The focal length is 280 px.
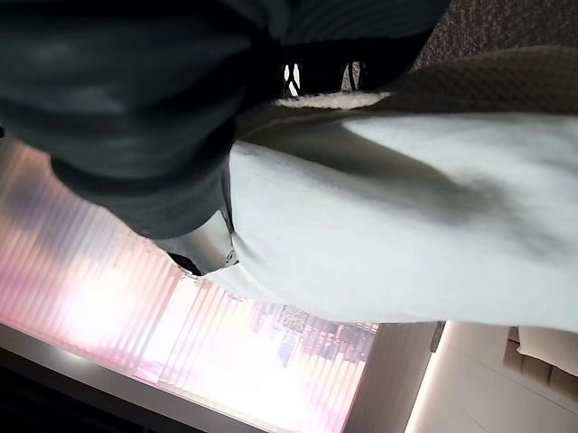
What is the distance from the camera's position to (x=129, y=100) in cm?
10.0

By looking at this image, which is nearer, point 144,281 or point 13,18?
point 13,18

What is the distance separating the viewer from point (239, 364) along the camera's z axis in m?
1.46

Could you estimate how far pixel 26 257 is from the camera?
1531 millimetres

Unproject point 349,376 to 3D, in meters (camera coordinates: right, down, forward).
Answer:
(0.373, 0.741, 1.447)

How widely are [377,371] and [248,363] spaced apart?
0.66 metres

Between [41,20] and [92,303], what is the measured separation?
173.7 cm

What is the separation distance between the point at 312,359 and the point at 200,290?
67.7 cm

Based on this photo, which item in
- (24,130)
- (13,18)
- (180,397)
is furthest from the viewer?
(180,397)

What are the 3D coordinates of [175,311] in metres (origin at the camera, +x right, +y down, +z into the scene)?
(-0.520, 0.426, 1.491)

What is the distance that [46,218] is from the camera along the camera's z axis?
155.6 centimetres

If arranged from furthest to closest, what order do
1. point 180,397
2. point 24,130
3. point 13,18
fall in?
point 180,397, point 24,130, point 13,18

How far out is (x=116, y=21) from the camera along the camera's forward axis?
8.4cm

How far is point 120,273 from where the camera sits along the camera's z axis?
151.7 cm

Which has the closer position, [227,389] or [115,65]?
[115,65]

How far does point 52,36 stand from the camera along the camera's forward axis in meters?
0.08

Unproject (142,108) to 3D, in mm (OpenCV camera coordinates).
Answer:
(-48, -44, 104)

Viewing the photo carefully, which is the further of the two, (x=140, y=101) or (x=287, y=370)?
(x=287, y=370)

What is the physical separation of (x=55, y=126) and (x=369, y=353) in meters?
1.63

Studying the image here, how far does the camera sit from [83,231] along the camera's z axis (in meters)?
1.54

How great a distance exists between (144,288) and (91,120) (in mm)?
1573

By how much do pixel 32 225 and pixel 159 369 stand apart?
1043 millimetres

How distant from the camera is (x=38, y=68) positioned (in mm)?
88
